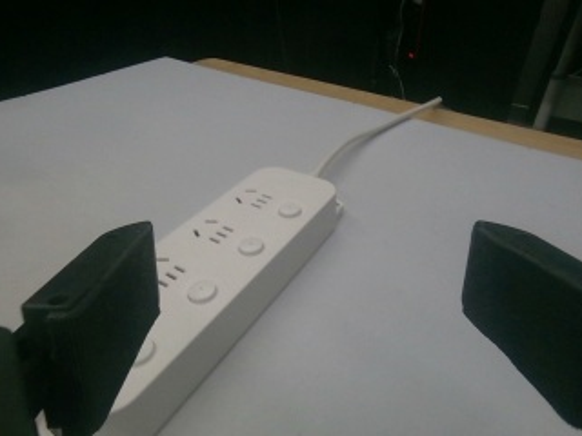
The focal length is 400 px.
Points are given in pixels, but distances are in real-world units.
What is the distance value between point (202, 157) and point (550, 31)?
63.26 inches

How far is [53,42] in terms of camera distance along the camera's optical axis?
0.683 metres

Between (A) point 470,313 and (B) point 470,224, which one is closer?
(A) point 470,313

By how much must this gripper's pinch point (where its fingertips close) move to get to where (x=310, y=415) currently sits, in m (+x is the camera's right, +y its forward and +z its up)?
(0.007, 0.067, -0.083)

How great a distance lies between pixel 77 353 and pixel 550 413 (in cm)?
20.7

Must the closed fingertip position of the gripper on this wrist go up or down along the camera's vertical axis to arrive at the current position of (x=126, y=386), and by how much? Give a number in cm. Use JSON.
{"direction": "down", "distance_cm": 6.2}

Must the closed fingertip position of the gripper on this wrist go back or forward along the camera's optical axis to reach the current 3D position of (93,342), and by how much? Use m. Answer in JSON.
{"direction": "back", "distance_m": 0.049}

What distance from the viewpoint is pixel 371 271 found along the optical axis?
256 millimetres

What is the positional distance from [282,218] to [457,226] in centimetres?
13.5

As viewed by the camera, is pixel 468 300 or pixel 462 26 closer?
pixel 468 300

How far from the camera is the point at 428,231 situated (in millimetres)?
291

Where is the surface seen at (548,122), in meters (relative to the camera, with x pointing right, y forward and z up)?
(0.954, 1.519, 0.355)

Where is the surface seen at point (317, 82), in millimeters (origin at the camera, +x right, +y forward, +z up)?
(39, 597, 204)

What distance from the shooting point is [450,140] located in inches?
16.31

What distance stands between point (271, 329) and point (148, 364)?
0.073 m

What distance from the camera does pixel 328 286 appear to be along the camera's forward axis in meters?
0.246

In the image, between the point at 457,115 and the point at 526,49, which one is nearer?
the point at 457,115

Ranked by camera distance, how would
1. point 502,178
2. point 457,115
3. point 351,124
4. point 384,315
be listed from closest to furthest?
point 384,315, point 502,178, point 351,124, point 457,115

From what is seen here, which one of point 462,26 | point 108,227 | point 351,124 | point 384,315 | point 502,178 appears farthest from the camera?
point 462,26

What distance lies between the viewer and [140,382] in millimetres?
157

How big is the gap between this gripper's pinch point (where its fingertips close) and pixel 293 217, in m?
0.139

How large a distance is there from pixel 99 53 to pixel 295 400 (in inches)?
31.88

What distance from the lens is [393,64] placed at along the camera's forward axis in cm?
203.8

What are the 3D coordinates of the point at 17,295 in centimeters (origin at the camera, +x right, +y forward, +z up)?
(-17.1, 23.6, -4.8)

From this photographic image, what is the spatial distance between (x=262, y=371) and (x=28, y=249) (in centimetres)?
19.7

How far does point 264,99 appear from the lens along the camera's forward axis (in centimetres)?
52.4

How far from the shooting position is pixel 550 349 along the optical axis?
7.5 cm
